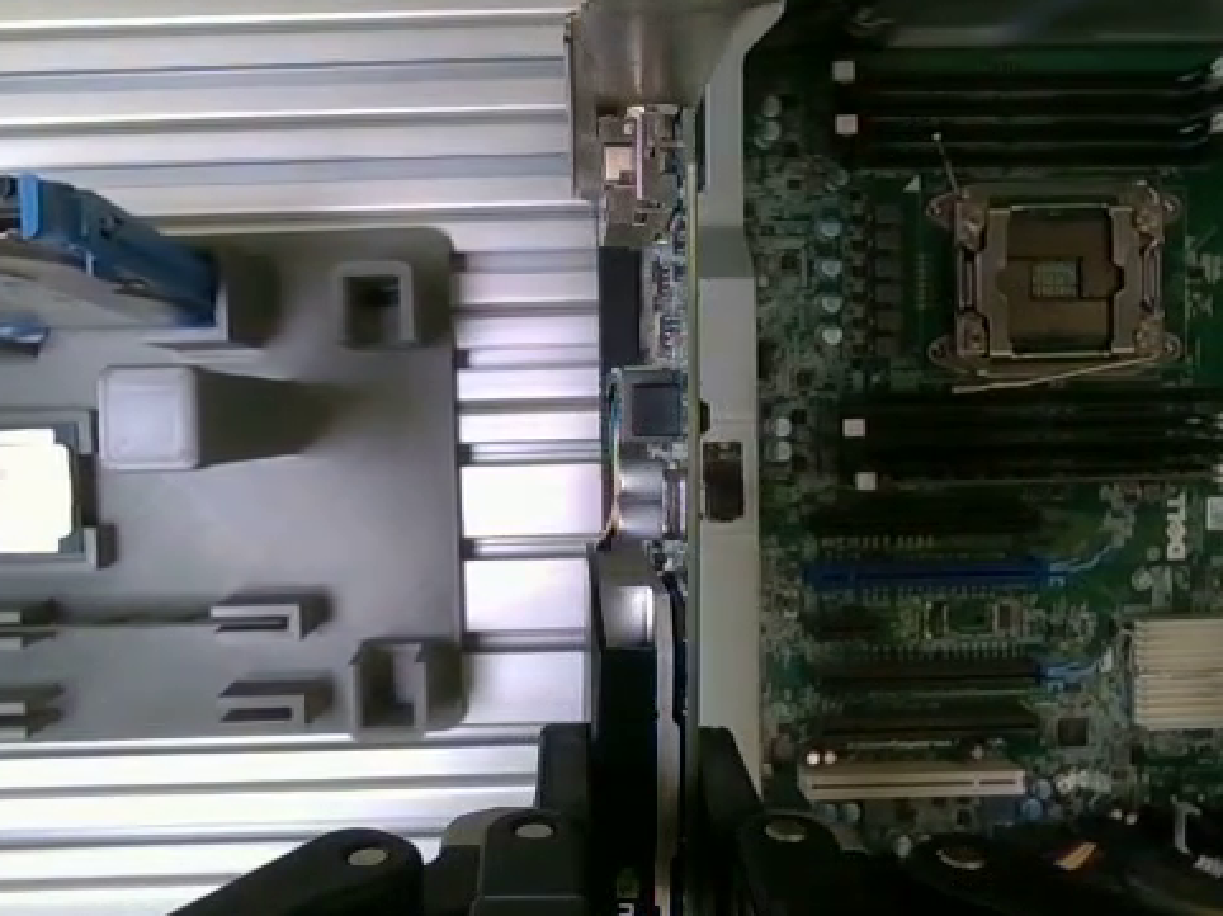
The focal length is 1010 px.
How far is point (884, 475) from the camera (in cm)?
39.1
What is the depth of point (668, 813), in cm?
14.3
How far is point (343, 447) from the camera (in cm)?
41.1
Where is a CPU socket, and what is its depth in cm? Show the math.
Location: (1059, 262)
Edges: (956, 283), (1162, 279)
Span in the image = sqrt((1162 - 956)^2 + (283 - 279)^2) = 206 px
Actual span: about 8.2 cm
Distance from the camera = focal length * actual span / span in the image = 1010 * 8.2 / 206 = 40.2 cm
